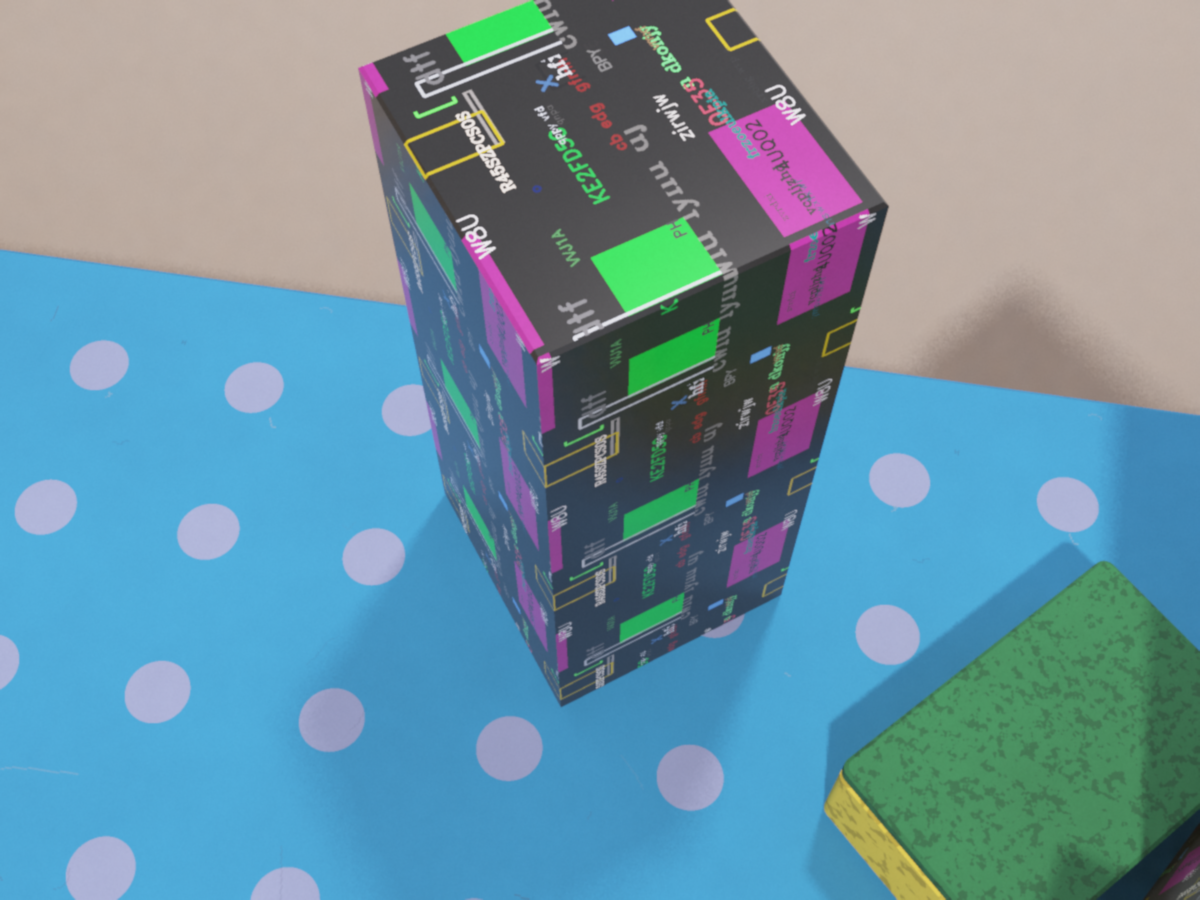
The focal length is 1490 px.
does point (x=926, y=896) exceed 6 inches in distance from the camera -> yes
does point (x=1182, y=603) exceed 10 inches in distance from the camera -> yes
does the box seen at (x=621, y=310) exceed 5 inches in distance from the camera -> yes
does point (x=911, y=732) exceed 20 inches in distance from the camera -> no
